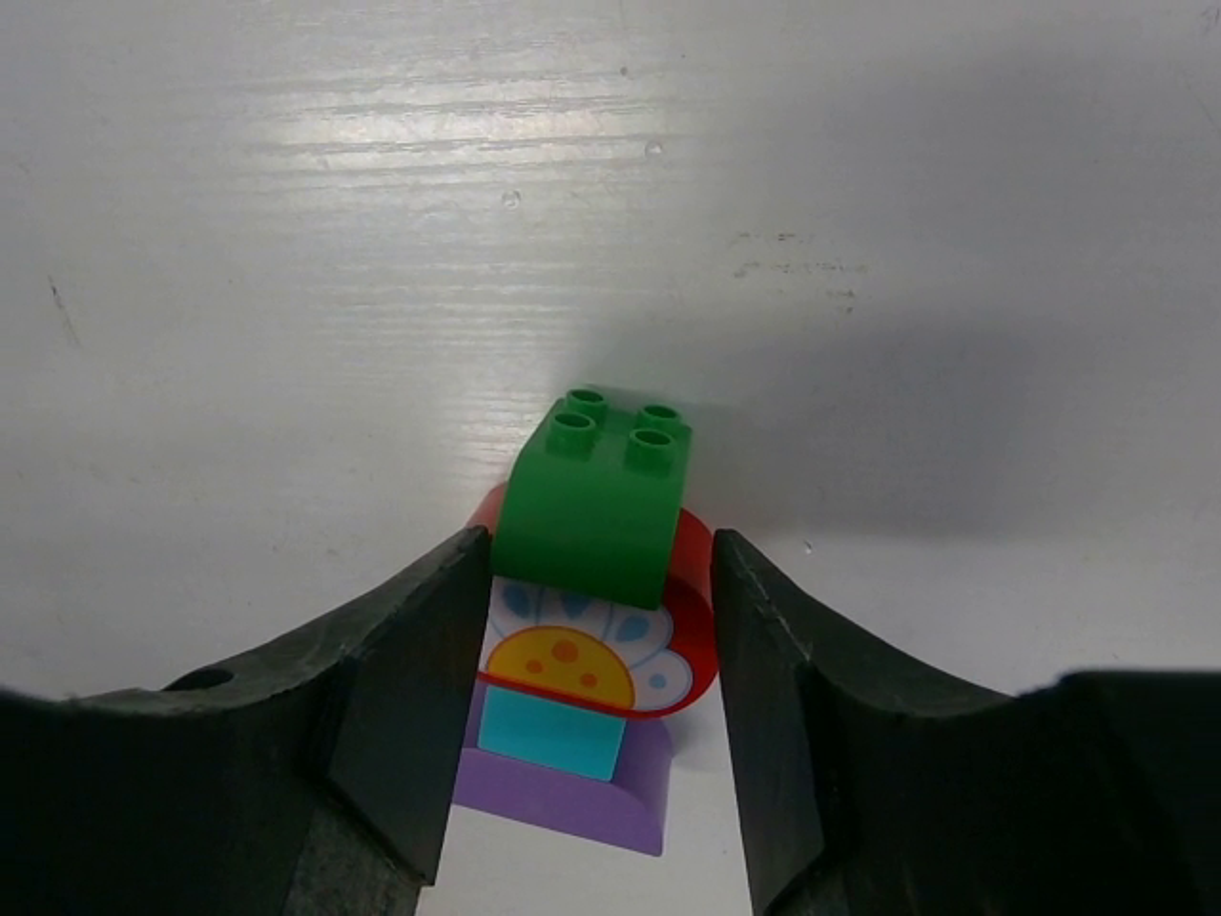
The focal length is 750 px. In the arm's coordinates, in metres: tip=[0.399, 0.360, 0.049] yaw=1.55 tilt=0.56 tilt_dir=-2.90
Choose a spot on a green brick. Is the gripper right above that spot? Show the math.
Green brick: pixel (586, 523)
Where the gripper would land: (599, 547)
Error right in the picture: about 0.001 m
Error up in the picture: about 0.012 m
Picture right, in the arm's axes = (cos(yaw), sin(yaw)) = (cos(1.55), sin(1.55)) = (0.021, 1.000)
Picture up, in the arm's axes = (-sin(yaw), cos(yaw)) = (-1.000, 0.021)
Move = error right * picture right + error up * picture up = 0.001 * (0.021, 1.000) + 0.012 * (-1.000, 0.021) = (-0.012, 0.001) m
Target = tip + move = (0.399, 0.360) + (-0.012, 0.001) = (0.387, 0.361) m
Length of the move = sqrt((-0.012)^2 + 0.001^2) = 0.012 m
Lined up (within 0.02 m)? 0.012 < 0.02, so yes
